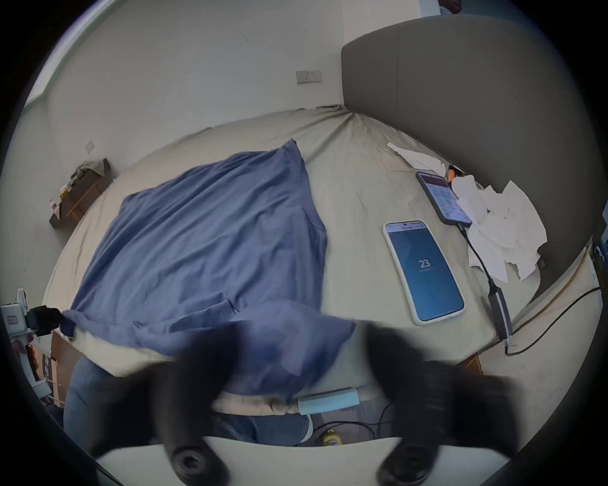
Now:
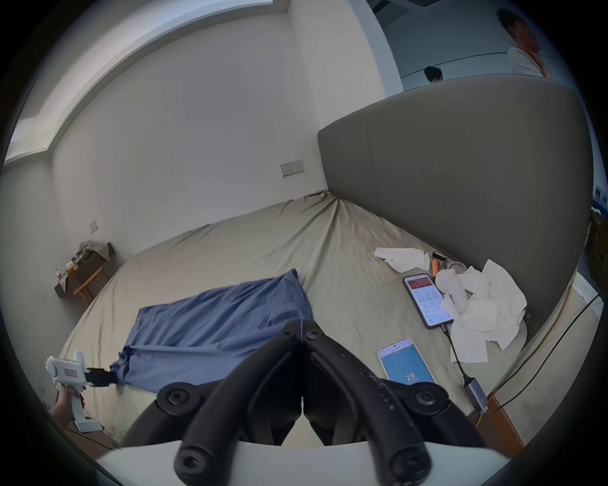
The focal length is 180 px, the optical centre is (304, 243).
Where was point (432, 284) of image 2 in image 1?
[448, 187]
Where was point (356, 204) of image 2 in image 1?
[372, 117]
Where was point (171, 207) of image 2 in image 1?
[172, 111]
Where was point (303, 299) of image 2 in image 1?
[300, 166]
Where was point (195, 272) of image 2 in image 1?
[187, 160]
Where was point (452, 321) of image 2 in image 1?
[470, 224]
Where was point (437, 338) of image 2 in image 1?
[454, 235]
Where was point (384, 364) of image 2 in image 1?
[392, 242]
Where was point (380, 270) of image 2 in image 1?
[391, 160]
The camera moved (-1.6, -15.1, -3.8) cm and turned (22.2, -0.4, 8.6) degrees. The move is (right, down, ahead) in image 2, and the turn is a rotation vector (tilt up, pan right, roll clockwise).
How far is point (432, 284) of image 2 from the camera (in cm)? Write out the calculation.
Match in image 1: (448, 187)
Lens distortion: too large to triangulate
Depth ≈ 37.5 cm
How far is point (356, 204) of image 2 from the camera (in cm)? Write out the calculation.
Match in image 1: (372, 117)
Lens distortion: too large to triangulate
Depth ≈ 98.5 cm
